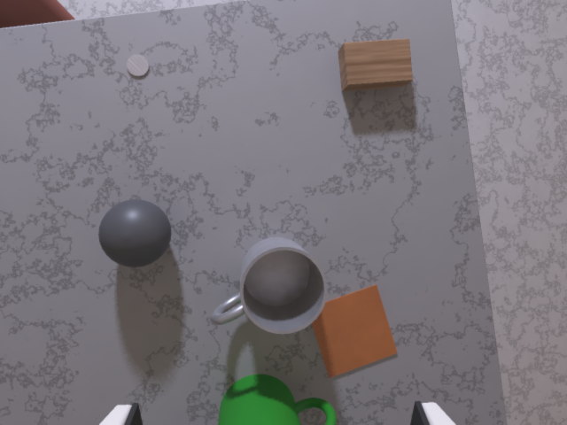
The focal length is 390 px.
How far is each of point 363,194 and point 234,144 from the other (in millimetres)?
154

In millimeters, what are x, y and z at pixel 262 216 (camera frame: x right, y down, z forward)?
(-23, 4, 425)

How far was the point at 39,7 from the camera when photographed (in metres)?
0.446

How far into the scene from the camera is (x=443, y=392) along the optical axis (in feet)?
1.498

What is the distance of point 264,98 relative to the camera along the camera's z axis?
42.0cm

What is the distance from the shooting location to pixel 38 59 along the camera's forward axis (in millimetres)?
394

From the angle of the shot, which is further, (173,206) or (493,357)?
(493,357)

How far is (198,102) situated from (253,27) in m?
0.101

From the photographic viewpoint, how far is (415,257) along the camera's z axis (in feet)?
1.462

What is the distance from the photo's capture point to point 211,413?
16.89 inches

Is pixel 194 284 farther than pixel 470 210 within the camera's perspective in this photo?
No

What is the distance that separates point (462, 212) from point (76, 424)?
19.24 inches

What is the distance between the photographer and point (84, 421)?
0.415 meters

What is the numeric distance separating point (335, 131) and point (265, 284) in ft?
0.613

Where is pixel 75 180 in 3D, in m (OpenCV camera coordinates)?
(-0.217, -0.034, 0.403)

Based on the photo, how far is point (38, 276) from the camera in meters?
0.404

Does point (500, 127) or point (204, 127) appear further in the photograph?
point (500, 127)

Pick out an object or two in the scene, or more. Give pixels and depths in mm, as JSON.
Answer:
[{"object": "coin", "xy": [137, 65], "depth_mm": 403}, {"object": "block", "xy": [375, 65], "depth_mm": 404}, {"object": "ball", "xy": [135, 233], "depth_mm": 348}, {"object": "tile", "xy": [353, 331], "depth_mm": 439}, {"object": "mug", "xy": [276, 288], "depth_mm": 426}]
